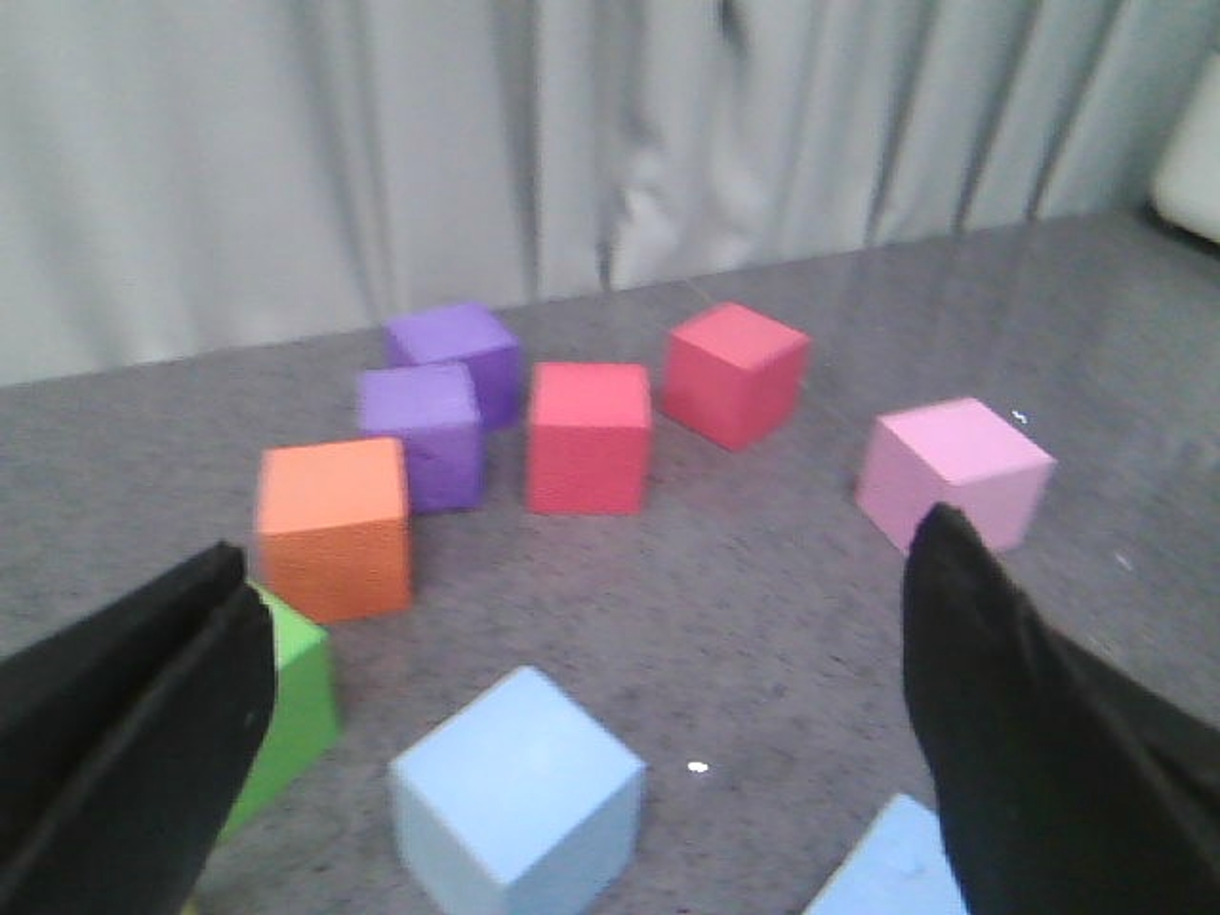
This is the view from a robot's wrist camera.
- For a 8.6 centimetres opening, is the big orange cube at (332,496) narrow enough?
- Yep.
